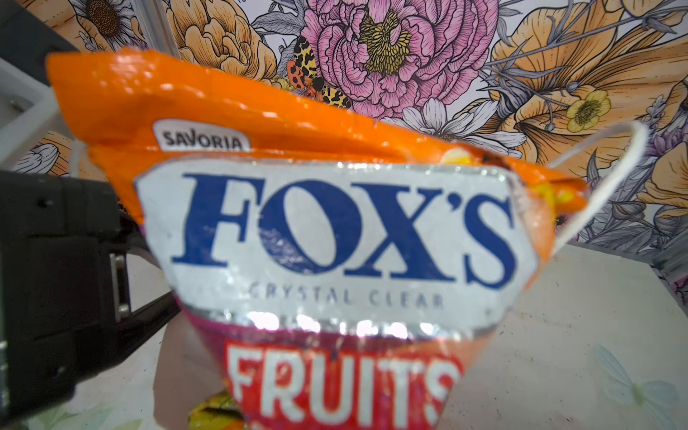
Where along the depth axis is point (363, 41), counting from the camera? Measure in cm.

Approximately 45.1 cm

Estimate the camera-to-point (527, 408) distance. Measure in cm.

Approximately 33.4 cm

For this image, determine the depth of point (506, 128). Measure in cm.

Approximately 47.4 cm

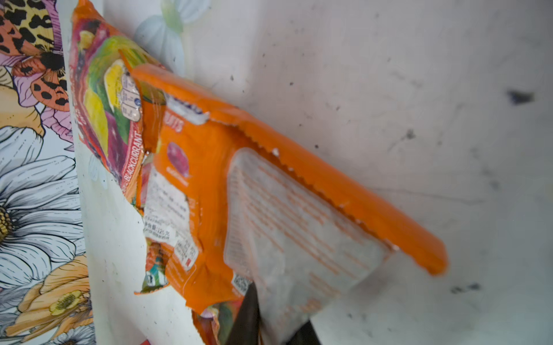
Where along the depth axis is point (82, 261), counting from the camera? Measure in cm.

Approximately 47.7 cm

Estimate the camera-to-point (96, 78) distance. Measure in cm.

Approximately 12.8 cm

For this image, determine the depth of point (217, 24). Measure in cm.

Approximately 11.1 cm

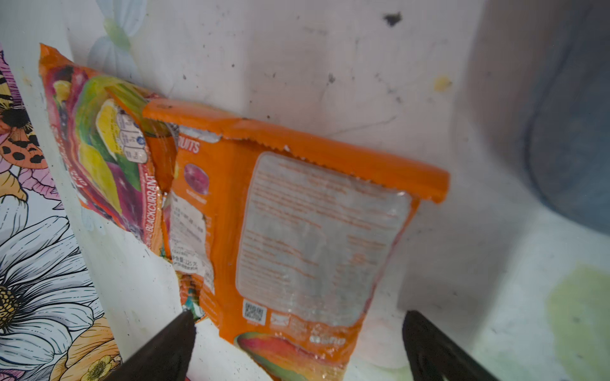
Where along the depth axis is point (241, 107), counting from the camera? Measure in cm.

Approximately 11.2 cm

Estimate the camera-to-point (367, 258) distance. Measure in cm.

Approximately 7.7 cm

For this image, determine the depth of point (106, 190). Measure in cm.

Approximately 14.4 cm

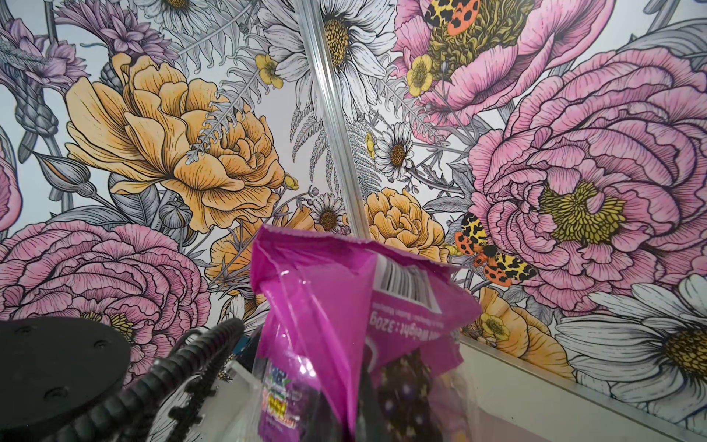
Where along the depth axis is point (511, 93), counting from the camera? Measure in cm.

Approximately 37.9 cm

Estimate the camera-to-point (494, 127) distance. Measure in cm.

Approximately 41.0 cm

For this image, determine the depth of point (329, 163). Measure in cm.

Approximately 67.9 cm

